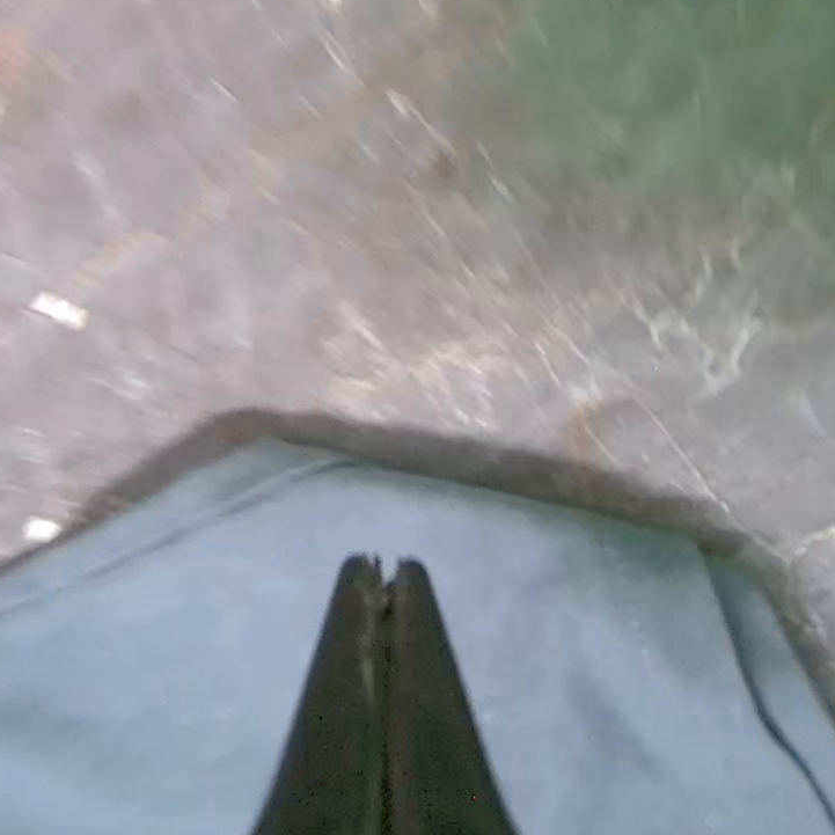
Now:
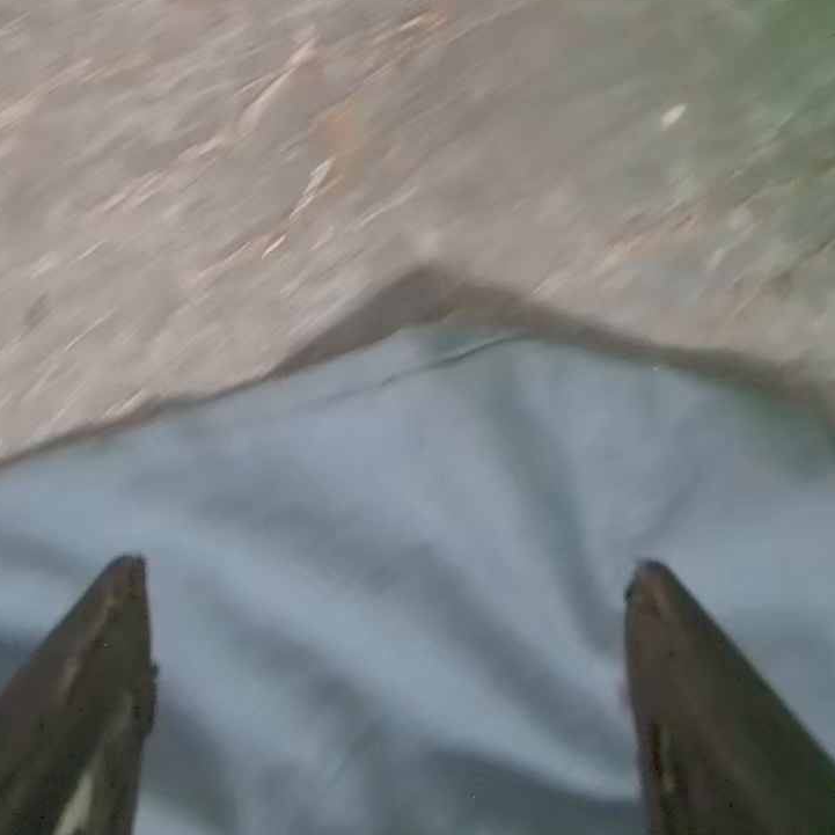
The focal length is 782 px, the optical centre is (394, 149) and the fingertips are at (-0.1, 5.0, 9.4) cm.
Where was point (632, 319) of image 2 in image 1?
[292, 225]
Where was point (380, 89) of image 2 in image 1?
out of view
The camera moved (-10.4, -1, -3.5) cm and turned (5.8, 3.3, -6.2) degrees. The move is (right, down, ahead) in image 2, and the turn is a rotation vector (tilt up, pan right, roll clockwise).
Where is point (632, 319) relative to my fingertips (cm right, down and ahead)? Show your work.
Same point in image 1: (292, 225)
Lens distortion: small
Corrected for the turn = (292, 225) rotated by (-5.8, -3.3, 6.2) degrees = (232, 293)
Disparity in x = 232 - 632 = -400 px
Pixels from centre = 232 - 394 = -162 px
Depth = (focal length * move right - pixels from centre * move ahead) / disparity = (782 * (-10.4) - (-162) * (-3.5)) / (-400) = (-8132.8 - 567) / (-400) = -8699.8 / (-400) = 21.7 cm
Right of the camera ≈ 6.7 cm
Down from the camera ≈ 4.5 cm
Offset = (right, down, depth) - fingertips = (6.7, 4.5, 21.7) - (-0.1, 5.0, 9.4) = (6.8, -0.5, 12.3) cm
Would closing now pinch that exact spot? no
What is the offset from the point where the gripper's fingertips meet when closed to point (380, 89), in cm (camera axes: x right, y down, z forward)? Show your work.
Same point in image 1: out of view, so can't triangulate
Depth ≈ 25.6 cm
Right of the camera ≈ -0.5 cm
Down from the camera ≈ -1.8 cm
Offset = (right, down, depth) - fingertips = (-0.5, -1.8, 25.6) - (-0.1, 5.0, 9.4) = (-0.4, -6.8, 16.2) cm
Would closing now pinch that exact spot? no
